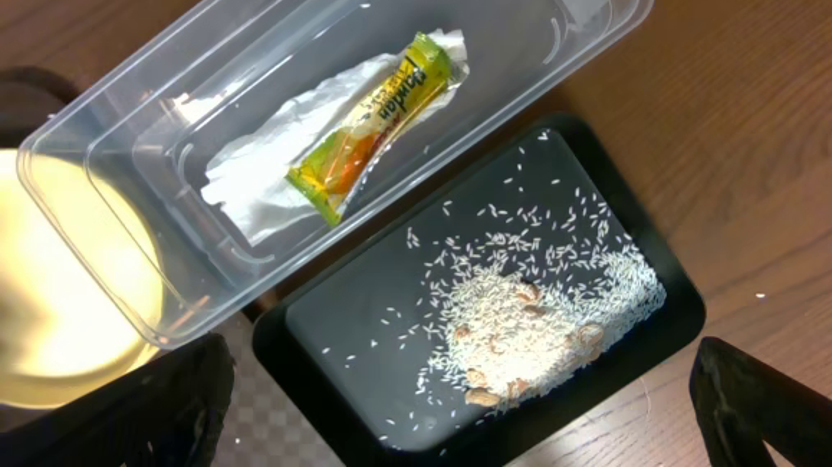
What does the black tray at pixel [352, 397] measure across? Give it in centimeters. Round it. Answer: 21 centimeters
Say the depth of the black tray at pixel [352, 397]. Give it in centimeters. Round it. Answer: 36 centimeters
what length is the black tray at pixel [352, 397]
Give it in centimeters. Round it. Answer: 30 centimeters
